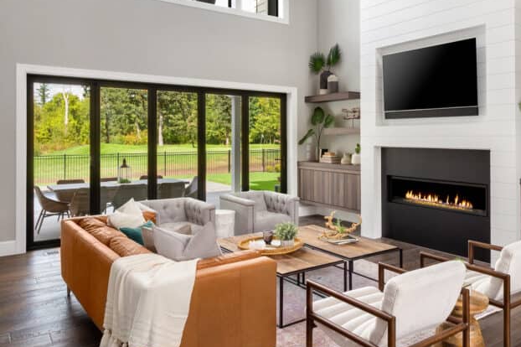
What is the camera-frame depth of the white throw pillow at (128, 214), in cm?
389.6
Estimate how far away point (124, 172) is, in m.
6.457
